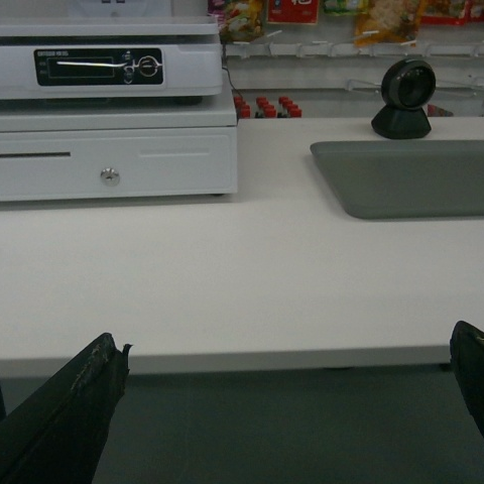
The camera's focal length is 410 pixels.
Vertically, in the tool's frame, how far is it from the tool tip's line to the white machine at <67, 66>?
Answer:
0.7 inches up
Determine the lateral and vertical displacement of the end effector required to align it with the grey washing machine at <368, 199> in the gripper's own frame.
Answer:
I can't see the grey washing machine here.
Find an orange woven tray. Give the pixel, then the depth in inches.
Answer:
I can't answer that: there isn't an orange woven tray in the photo.
